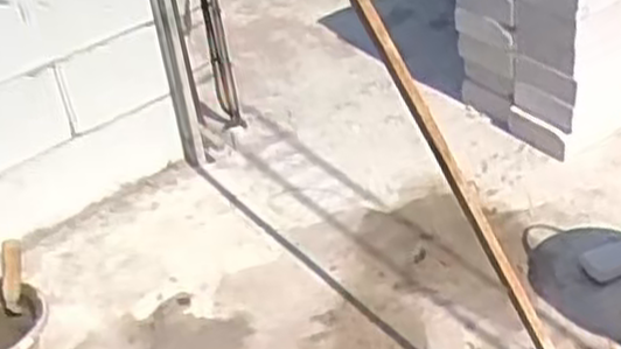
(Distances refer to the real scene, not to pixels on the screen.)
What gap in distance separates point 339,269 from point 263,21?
984mm

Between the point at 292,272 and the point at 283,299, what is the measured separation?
91 millimetres

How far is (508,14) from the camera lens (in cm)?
210.6

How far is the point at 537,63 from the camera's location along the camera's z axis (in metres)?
2.11

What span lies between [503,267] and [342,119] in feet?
3.30

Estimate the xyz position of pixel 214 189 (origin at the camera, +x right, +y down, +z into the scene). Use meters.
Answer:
(-0.222, 0.035, 2.150)

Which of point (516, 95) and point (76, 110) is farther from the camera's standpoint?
point (516, 95)

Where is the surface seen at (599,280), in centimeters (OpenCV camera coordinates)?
(59.3, 21.8, 185.2)

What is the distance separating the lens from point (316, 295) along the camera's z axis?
1.94 meters

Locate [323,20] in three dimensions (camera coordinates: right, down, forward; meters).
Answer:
(0.041, -0.461, 2.752)

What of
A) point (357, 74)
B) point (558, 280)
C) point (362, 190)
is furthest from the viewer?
point (357, 74)

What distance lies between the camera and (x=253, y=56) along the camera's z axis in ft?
8.27

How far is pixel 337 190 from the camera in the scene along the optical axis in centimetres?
214.4

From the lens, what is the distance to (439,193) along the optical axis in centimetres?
208.8

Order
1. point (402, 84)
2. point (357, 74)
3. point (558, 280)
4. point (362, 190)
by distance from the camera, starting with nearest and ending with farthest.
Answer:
point (402, 84), point (558, 280), point (362, 190), point (357, 74)

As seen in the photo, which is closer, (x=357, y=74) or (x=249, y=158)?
(x=249, y=158)

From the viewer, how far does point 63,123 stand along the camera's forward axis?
194.6cm

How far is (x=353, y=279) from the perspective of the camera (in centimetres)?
195.3

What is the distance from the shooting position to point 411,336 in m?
1.82

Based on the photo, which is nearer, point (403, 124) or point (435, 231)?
point (435, 231)

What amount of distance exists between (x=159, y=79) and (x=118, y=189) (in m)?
0.27

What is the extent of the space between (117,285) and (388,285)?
0.56 m

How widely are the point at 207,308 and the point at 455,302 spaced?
19.76 inches
